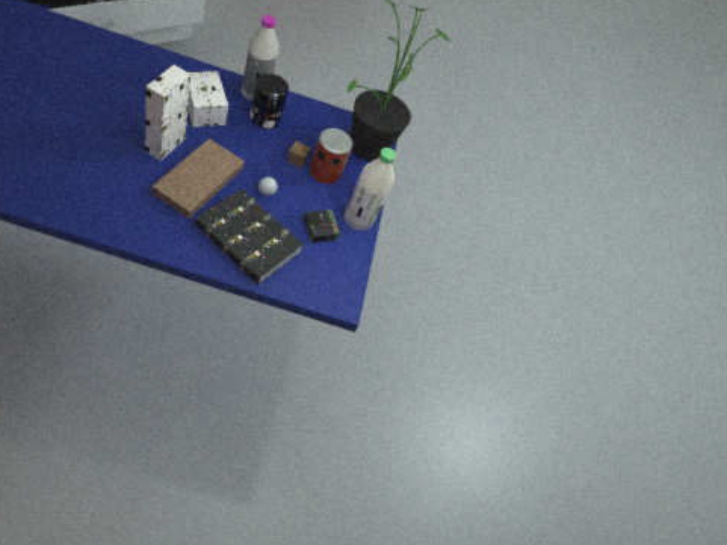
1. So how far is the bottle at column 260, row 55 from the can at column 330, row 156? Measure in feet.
about 1.0 feet
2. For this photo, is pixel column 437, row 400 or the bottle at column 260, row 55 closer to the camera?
the bottle at column 260, row 55
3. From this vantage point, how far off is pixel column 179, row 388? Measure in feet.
about 6.1 feet
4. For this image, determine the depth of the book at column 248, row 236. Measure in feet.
about 4.1 feet
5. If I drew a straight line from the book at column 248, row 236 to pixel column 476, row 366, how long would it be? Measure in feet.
about 3.9 feet
